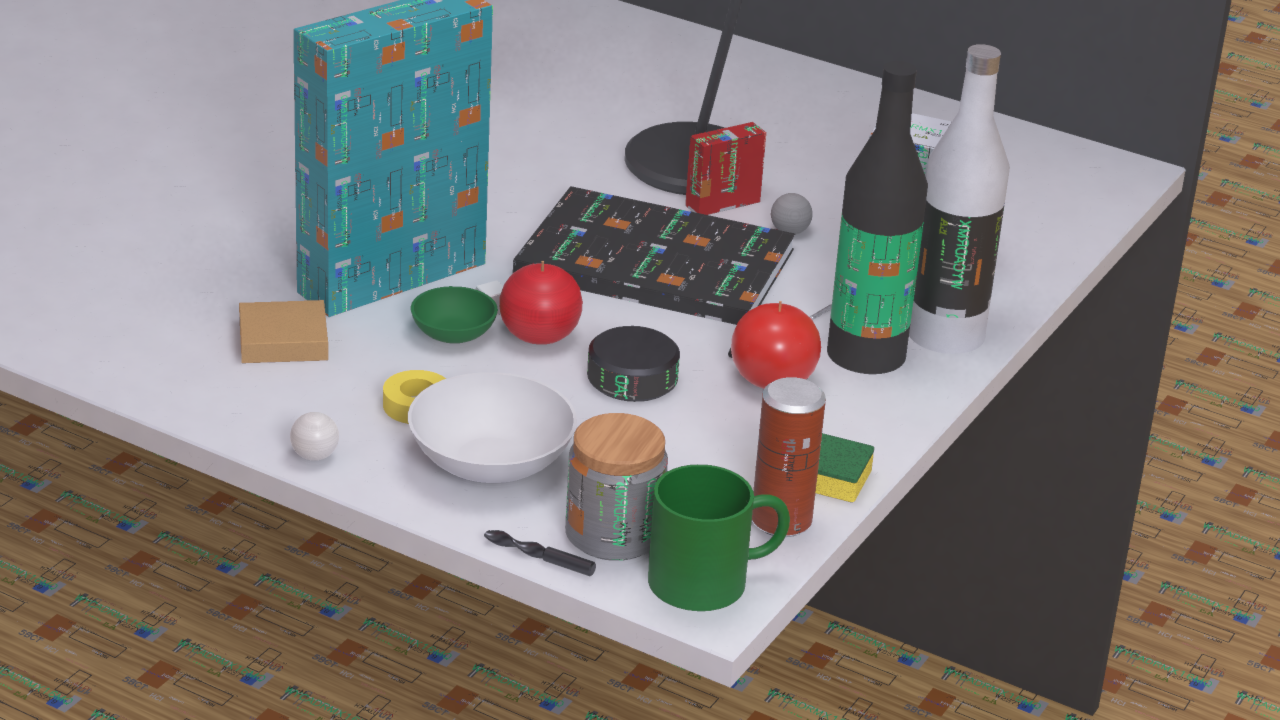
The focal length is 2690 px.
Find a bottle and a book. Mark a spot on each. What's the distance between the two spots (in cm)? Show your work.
Bottle: pixel (880, 238), depth ≈ 245.7 cm
Book: pixel (659, 254), depth ≈ 266.8 cm
Difference in the image plane ≈ 20.1 cm
Depth difference = 266.8 - 245.7 = 21.1 cm
Straight-line distance = √(difference in the image plane² + depth difference²) = √(20.1² + 21.1²) = 29.1 cm
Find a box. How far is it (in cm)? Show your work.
Position in the image: (283, 331)
Edge pixels: (240, 332), (326, 330)
Size in the image = √((326 - 240)² + (332 - 330)²) = 86 px
Real size ≈ 7.9 cm
Depth = focal length × real size / size in the image = 2690 × 7.9 / 86 = 247.1 cm
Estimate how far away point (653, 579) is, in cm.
222.0
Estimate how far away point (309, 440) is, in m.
2.335
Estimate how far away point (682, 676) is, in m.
3.352
